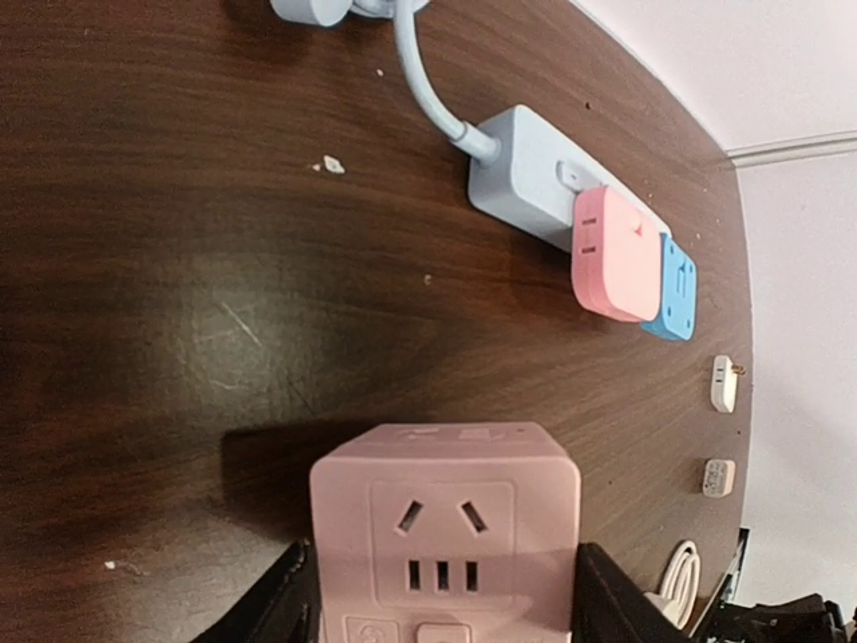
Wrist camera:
Prompt: In the gripper's frame, what's the up/down move from the current aim to the plug at 447,523, in inches? Use signs: + is up.
Response: 0.8

